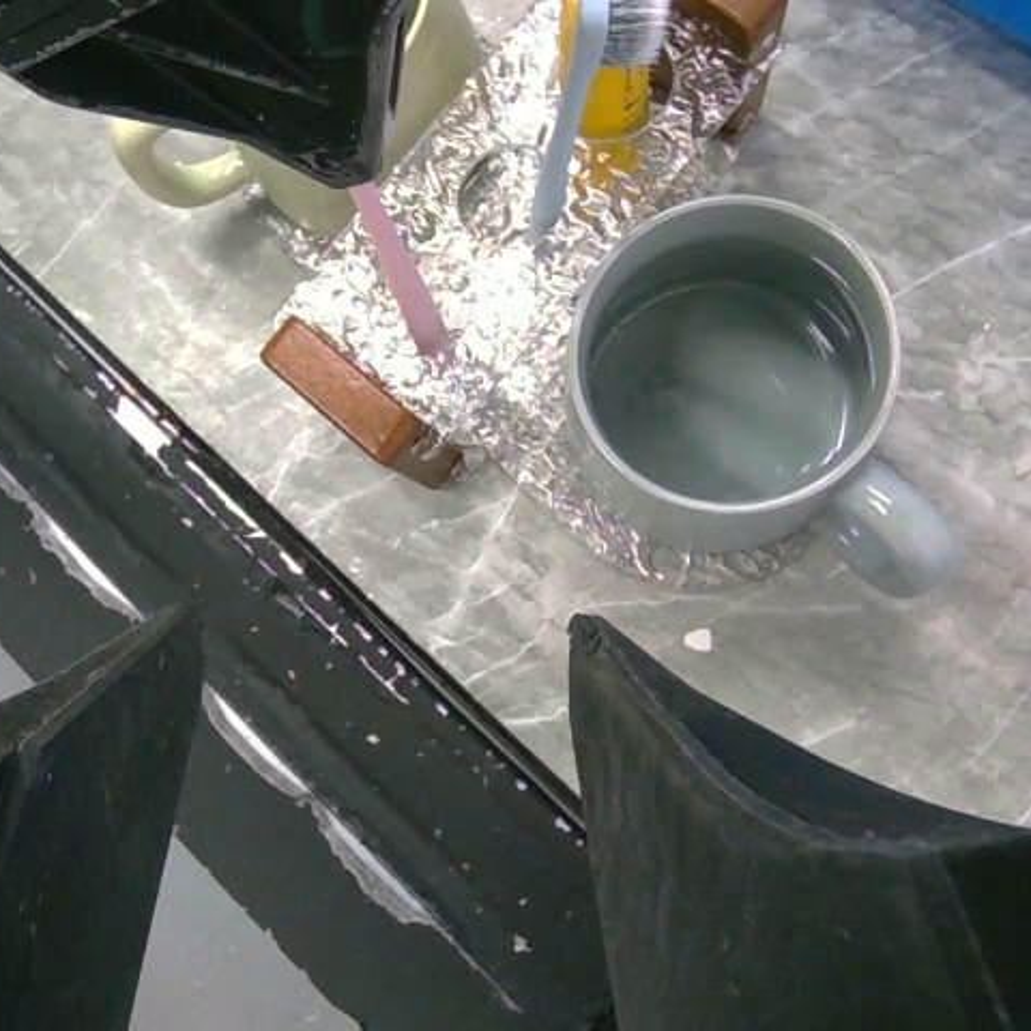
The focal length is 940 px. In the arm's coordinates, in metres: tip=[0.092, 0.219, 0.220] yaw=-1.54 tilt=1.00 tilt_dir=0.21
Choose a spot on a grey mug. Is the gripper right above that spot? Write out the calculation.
Grey mug: at (888, 527)
Spot straight below the gripper: (552, 618)
Offset right in the image ≈ 0.103 m
Offset up in the image ≈ 0.026 m
Image right, in the arm's axes = (cos(yaw), sin(yaw)) = (cos(-1.54), sin(-1.54)) = (0.031, -1.000)
Image up, in the arm's axes = (-sin(yaw), cos(yaw)) = (1.000, 0.031)
Move = offset right * image right + offset up * image up = 0.103 * (0.031, -1.000) + 0.026 * (1.000, 0.031) = (0.029, -0.102) m
New position = tip + move = (0.092, 0.219) + (0.029, -0.102) = (0.121, 0.117) m
Length of the move = sqrt(0.029^2 + (-0.102)^2) = 0.106 m
Lined up (within 0.02 m)? 0.106 >= 0.02, so no
